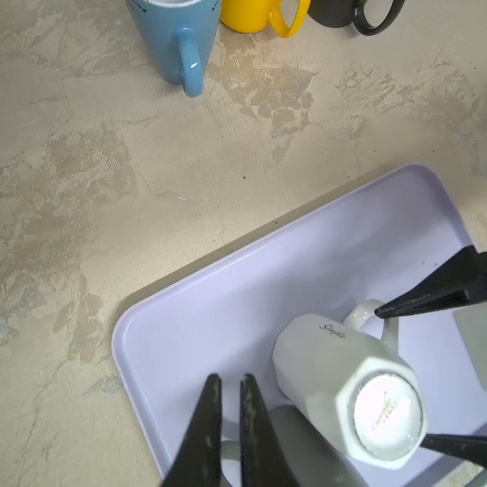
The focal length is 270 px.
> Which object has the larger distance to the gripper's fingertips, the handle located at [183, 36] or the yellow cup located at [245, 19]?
the yellow cup
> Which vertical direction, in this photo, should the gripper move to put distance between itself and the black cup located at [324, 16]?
down
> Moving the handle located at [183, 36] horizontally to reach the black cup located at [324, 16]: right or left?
right
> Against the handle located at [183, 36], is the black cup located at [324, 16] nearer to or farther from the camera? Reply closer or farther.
farther
